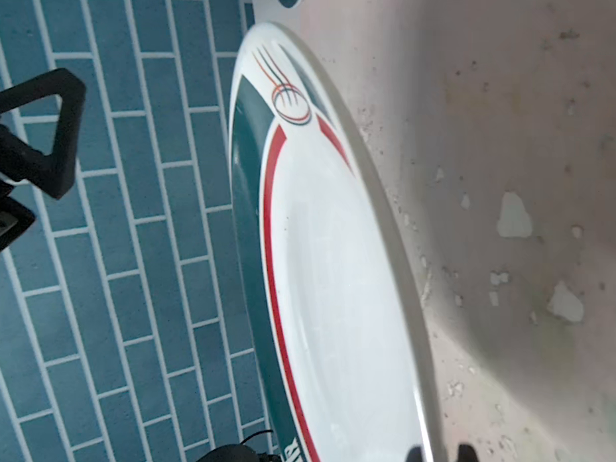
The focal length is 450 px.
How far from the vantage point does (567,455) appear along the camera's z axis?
0.15 m

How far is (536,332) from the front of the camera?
0.15 m

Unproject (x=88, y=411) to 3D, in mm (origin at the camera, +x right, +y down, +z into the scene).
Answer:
(-269, 219, 701)

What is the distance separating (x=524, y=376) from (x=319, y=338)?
81 millimetres

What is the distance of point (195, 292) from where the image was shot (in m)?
0.69

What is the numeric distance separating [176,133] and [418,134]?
470 millimetres

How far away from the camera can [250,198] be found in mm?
202

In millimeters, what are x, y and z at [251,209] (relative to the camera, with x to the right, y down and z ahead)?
(-21, -9, 203)

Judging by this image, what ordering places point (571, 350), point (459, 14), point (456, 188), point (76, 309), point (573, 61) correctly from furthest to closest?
point (76, 309) > point (456, 188) > point (459, 14) > point (571, 350) > point (573, 61)

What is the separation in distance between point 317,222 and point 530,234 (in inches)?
2.95

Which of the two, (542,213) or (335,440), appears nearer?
(542,213)

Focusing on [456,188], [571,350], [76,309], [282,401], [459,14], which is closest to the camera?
[571,350]

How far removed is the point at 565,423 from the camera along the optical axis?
0.14 m

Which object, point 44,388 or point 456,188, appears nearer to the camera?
point 456,188

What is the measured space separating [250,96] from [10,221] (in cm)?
20.9

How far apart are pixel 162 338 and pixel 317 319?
56.7cm

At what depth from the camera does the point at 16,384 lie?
0.67m

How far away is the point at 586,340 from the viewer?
12.8cm

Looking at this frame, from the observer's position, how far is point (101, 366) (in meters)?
0.69

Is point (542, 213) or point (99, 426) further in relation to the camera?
point (99, 426)

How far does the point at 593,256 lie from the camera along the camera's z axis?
119 mm

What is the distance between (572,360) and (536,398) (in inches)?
1.15

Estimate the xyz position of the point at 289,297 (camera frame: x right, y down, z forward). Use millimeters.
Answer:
(-5, 25, 195)
